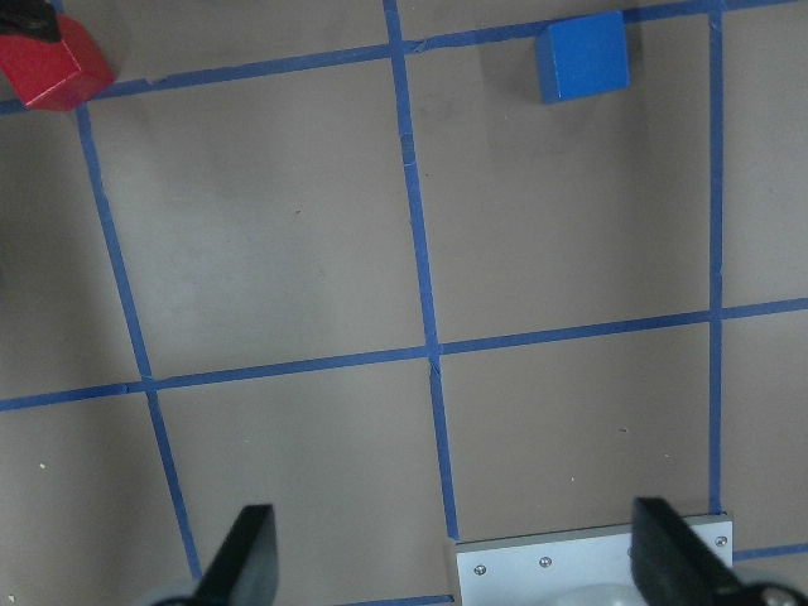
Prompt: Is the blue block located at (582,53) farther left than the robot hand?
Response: No.

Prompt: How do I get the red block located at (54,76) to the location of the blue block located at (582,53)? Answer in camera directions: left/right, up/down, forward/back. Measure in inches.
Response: Right by 14.1 inches, then up by 0.5 inches, then back by 0.1 inches.

